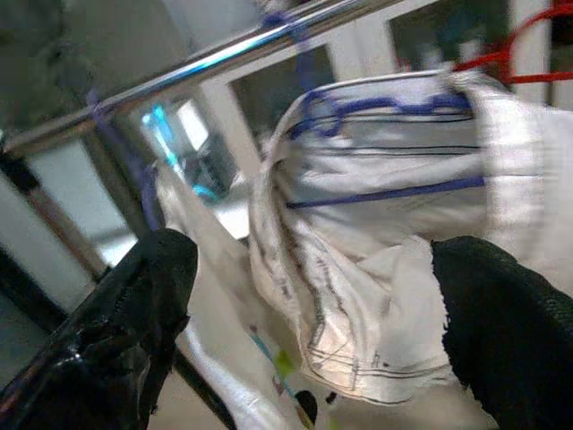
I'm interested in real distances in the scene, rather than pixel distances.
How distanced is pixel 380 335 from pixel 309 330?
84 mm

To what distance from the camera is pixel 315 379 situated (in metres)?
0.407

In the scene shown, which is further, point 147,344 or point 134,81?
point 134,81

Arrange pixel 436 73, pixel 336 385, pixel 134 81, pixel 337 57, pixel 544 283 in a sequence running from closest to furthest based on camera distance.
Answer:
pixel 544 283, pixel 436 73, pixel 134 81, pixel 336 385, pixel 337 57

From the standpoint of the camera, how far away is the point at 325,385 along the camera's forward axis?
1.332ft

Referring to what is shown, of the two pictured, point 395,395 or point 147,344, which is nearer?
point 147,344

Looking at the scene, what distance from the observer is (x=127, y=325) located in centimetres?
6.5

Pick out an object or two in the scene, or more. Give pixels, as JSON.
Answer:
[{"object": "blue hanger", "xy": [365, 105]}]

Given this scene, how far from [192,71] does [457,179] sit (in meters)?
0.223

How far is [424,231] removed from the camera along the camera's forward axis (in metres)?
0.332

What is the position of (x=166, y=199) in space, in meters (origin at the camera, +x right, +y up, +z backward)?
(-0.133, 0.013, -0.401)

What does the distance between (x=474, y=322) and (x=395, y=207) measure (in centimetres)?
24.3

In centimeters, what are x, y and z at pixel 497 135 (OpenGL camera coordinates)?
(11.2, 4.0, -19.3)

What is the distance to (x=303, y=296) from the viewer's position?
1.380 ft

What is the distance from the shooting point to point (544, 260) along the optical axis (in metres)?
0.213

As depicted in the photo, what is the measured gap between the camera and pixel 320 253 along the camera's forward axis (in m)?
0.405

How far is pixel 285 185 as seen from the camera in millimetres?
371

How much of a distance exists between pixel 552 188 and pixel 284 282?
270 millimetres
